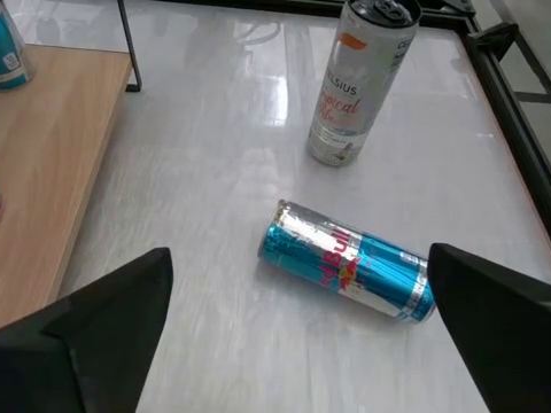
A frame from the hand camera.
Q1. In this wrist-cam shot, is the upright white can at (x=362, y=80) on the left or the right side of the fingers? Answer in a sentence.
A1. To line up with the upright white can at (x=362, y=80), the gripper must shift right.

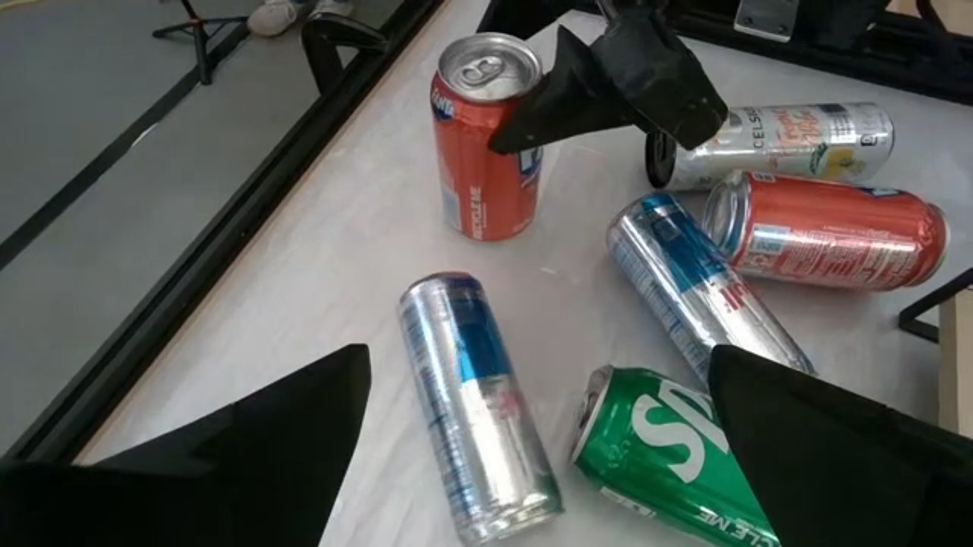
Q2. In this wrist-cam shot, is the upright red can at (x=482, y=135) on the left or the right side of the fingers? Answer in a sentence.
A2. To line up with the upright red can at (x=482, y=135), the gripper must shift left.

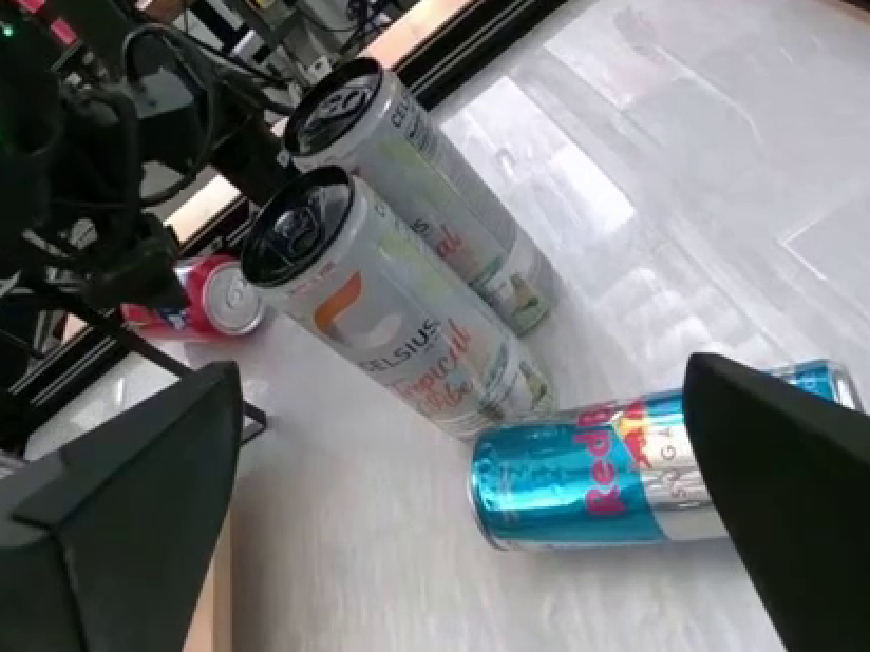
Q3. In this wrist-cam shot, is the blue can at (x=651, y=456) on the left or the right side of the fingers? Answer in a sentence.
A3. To line up with the blue can at (x=651, y=456), the gripper must shift right.

